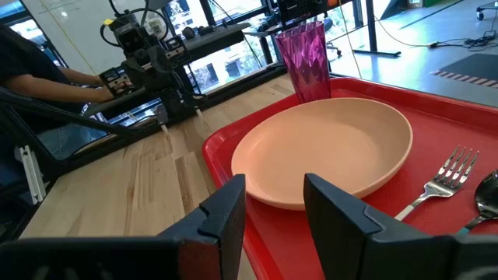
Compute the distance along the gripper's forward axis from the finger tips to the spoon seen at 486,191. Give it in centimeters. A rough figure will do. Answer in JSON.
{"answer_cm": 11}
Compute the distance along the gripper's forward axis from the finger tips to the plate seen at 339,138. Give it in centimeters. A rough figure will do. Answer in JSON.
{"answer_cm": 29}
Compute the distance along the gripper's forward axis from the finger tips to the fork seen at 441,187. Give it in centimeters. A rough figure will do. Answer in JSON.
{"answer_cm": 14}
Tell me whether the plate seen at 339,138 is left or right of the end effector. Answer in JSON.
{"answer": "right"}
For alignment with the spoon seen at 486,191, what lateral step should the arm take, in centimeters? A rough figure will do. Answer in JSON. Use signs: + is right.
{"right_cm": 21}
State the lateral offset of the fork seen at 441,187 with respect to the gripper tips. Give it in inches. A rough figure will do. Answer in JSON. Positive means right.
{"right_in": 8}
